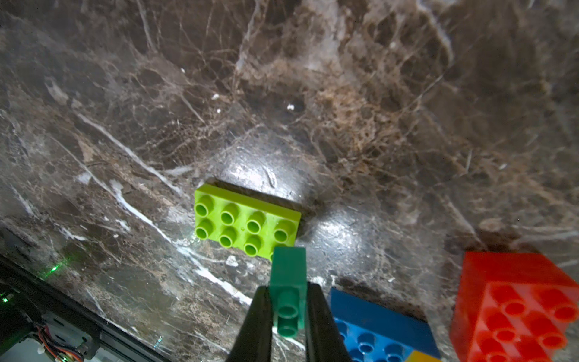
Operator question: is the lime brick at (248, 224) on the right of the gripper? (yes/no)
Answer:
no
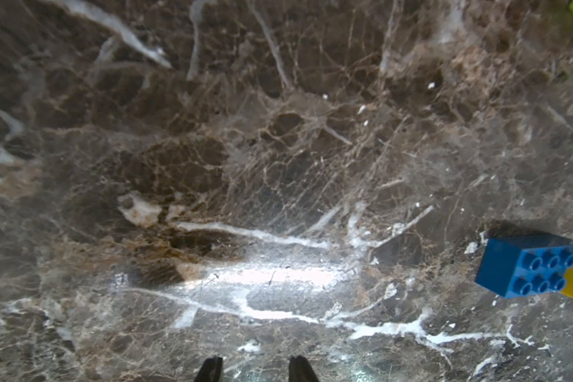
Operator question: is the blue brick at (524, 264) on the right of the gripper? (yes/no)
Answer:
yes
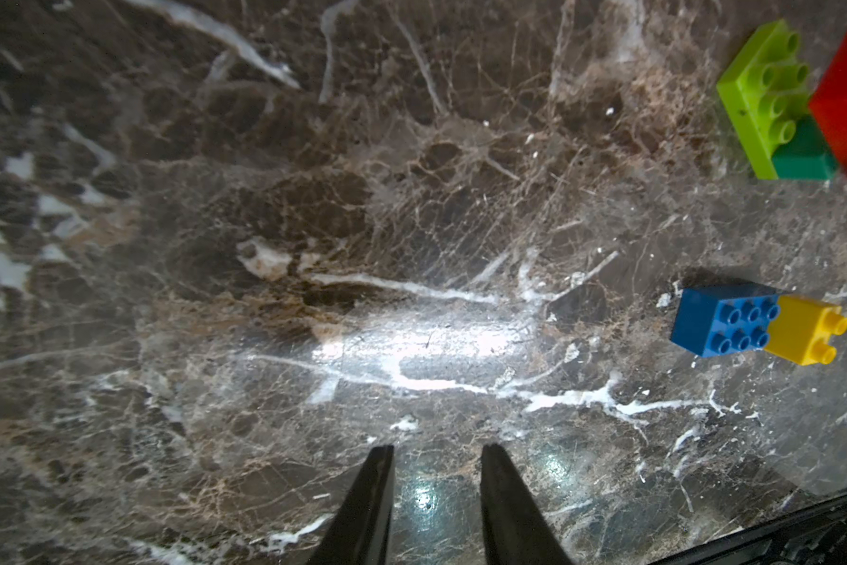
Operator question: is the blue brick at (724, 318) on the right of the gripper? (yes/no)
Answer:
yes
